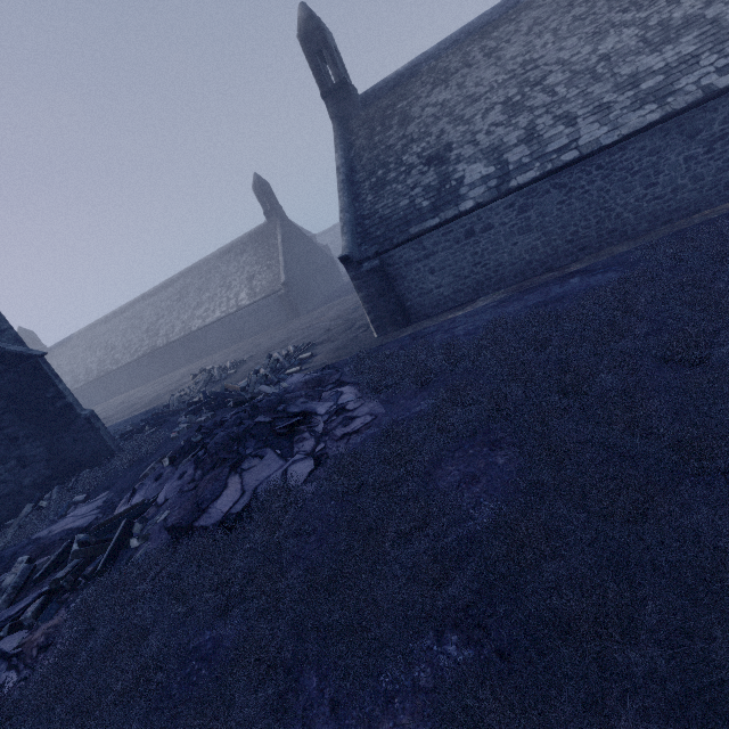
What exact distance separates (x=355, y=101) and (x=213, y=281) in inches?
1017

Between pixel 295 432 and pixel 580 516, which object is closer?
pixel 580 516

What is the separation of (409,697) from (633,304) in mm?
7090

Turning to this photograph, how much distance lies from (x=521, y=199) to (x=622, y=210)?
2902 mm

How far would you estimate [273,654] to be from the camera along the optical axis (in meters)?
3.47

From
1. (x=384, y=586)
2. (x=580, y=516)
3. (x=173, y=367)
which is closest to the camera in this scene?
(x=580, y=516)

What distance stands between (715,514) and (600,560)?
0.93m

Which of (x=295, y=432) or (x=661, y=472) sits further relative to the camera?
(x=295, y=432)

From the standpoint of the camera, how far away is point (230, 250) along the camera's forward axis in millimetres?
37562

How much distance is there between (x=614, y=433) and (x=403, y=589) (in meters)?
2.87

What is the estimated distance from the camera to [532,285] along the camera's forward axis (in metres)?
11.3

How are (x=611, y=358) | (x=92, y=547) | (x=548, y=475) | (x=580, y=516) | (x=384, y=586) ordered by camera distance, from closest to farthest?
(x=580, y=516)
(x=384, y=586)
(x=548, y=475)
(x=611, y=358)
(x=92, y=547)

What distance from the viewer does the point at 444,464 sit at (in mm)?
5523

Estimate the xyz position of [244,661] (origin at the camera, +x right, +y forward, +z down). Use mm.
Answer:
(-1221, 3703, 3015)

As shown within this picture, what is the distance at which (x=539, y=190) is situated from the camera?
11109mm

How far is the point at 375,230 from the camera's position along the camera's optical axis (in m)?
13.2

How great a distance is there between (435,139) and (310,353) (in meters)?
9.54

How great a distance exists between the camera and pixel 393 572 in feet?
12.3

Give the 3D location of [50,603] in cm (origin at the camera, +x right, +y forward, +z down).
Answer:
(-572, 664, 435)

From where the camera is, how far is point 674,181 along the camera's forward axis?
33.8 feet

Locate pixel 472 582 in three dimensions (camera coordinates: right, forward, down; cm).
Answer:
(102, 347, 208)

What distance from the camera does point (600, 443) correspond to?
447 cm

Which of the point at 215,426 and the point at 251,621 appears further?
the point at 215,426
